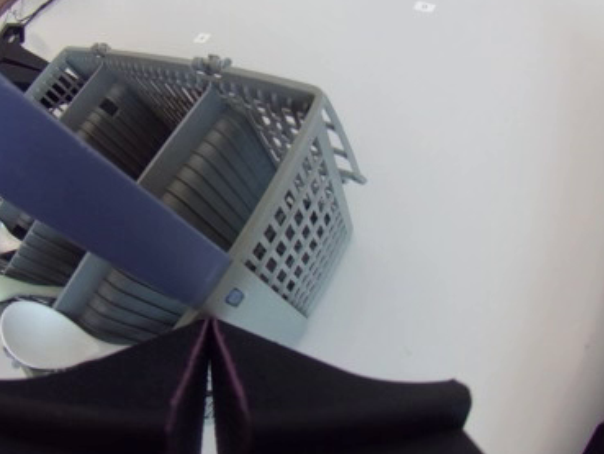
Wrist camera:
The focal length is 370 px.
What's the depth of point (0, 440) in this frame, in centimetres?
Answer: approx. 3.1 cm
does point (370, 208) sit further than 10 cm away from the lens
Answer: yes
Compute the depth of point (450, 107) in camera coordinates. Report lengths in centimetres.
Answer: approx. 24.6 cm
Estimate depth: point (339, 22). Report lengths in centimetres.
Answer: approx. 31.2 cm
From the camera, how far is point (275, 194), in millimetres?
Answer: approx. 122 mm
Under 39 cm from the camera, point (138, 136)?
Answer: yes
